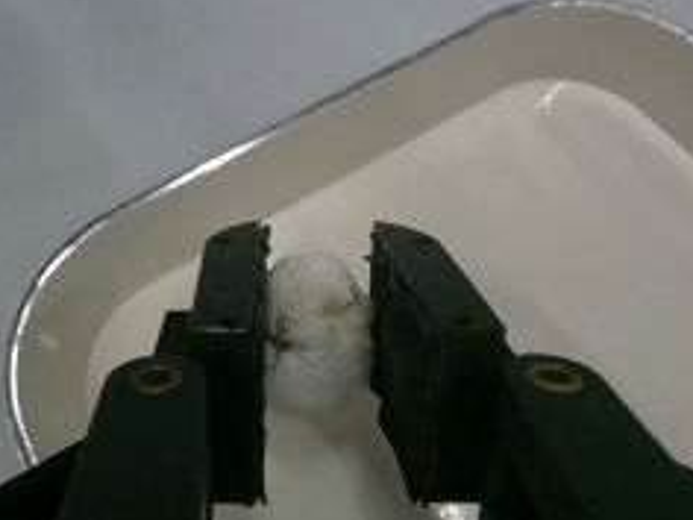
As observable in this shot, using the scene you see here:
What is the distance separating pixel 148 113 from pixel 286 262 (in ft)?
0.25

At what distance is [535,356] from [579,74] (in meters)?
0.10

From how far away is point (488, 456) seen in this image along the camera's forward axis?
74 millimetres

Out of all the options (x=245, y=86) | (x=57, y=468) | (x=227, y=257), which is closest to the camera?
(x=57, y=468)

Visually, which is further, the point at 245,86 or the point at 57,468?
the point at 245,86

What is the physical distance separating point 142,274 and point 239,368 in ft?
0.18

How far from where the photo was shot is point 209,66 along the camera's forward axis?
15.4 cm

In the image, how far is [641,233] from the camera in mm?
135

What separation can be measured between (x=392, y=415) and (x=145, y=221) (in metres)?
0.06

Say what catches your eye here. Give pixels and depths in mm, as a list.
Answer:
- marshmallow (318,333): 85 mm
- white tray (83,268): 110 mm

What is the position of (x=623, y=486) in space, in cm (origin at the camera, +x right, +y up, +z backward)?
(2.2, -1.8, -5.6)

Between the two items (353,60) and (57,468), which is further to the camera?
(353,60)

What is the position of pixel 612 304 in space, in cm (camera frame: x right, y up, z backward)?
(4.9, -0.8, -12.8)

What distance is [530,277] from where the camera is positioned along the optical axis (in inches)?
5.09

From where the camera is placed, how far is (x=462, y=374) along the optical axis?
7.3 centimetres

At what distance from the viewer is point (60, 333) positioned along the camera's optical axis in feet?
0.36

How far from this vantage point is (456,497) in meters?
0.08

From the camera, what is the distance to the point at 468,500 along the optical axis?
78 mm
